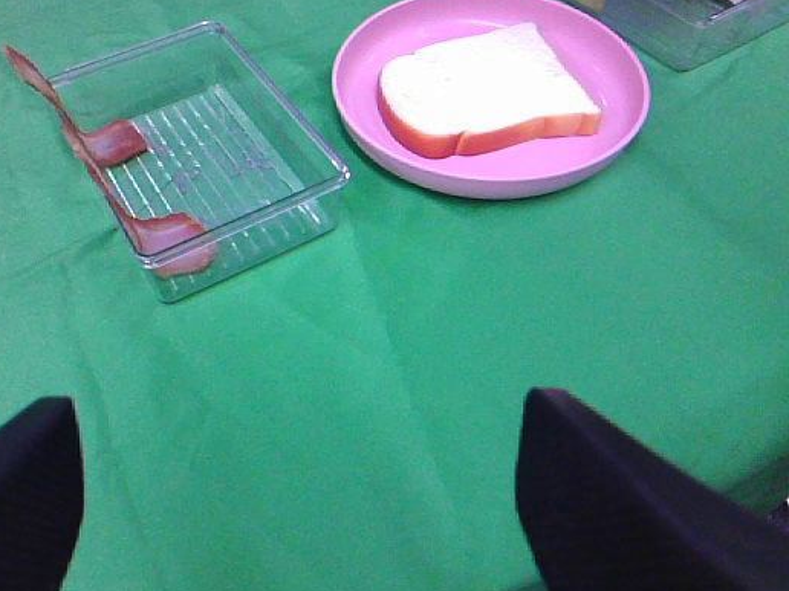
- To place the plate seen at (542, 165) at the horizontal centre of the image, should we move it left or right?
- left
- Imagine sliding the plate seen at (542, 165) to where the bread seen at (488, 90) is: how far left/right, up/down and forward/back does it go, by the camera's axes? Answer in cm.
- left 3cm / up 5cm / forward 2cm
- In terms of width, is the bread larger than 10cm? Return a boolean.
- true
